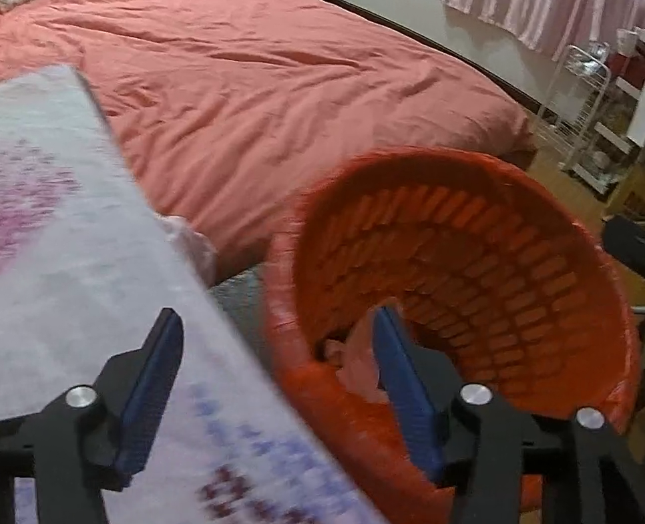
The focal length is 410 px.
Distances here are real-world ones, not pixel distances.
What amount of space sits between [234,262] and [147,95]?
0.48 metres

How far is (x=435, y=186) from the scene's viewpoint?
0.35m

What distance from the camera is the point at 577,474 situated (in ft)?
0.19

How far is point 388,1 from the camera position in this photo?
248.6 cm

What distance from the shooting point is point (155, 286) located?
0.20 meters

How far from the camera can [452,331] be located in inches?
17.65

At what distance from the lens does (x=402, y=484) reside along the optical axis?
16.6 cm

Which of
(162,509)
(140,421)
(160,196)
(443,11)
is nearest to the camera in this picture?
(140,421)

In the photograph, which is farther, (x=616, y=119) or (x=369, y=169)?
(x=616, y=119)

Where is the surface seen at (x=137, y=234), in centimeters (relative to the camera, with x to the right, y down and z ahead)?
(-10.6, -1.4, 21.9)

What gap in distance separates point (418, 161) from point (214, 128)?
20.53 inches

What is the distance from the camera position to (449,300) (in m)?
0.43

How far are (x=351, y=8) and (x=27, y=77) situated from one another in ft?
9.97

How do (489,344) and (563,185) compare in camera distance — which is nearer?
(489,344)

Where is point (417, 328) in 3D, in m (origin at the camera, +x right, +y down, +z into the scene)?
(0.112, 0.079, 0.472)

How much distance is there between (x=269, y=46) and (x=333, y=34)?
0.24 metres

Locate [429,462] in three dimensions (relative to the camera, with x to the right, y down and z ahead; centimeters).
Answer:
(2.2, 4.1, 7.4)

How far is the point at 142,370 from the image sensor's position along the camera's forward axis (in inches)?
3.32

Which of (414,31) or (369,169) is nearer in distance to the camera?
(369,169)

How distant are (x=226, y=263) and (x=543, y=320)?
0.42m

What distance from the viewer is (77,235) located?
0.21 metres

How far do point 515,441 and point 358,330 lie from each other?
0.38m

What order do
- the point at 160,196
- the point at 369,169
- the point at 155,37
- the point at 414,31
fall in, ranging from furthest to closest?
the point at 414,31, the point at 155,37, the point at 160,196, the point at 369,169
